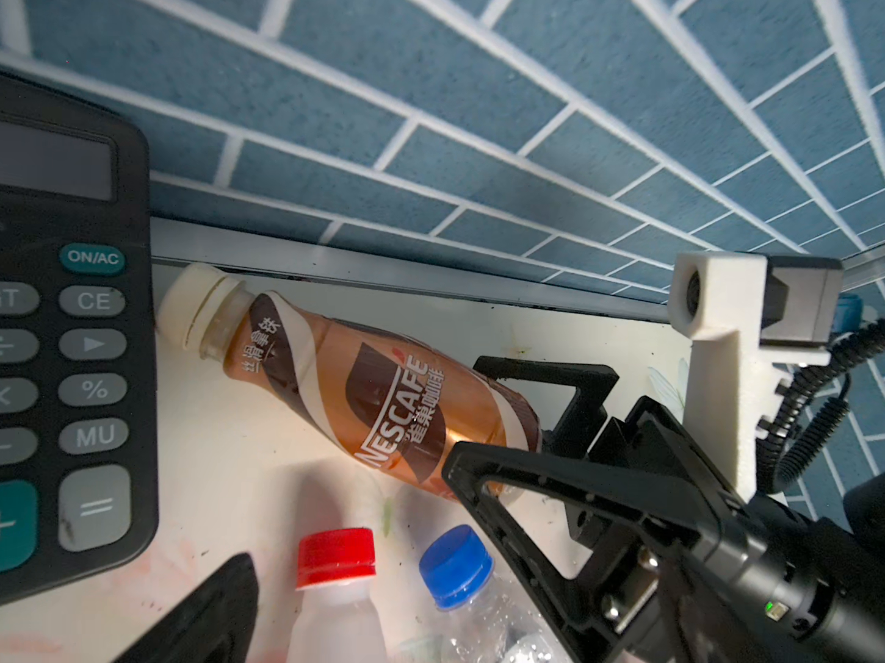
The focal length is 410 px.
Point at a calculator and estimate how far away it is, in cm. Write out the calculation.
Location: (22, 443)
Edge pixels: (21, 80), (21, 596)
Span in pixels = 596 - 80 = 516 px
Real span ~ 14.8 cm
Distance = focal length * real span / span in pixels = 410 * 14.8 / 516 = 11.8 cm
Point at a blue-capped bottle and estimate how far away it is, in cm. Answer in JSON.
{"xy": [490, 630], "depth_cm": 21.5}
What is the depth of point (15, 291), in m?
0.13
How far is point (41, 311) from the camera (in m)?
0.13
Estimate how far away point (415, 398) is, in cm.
16.5
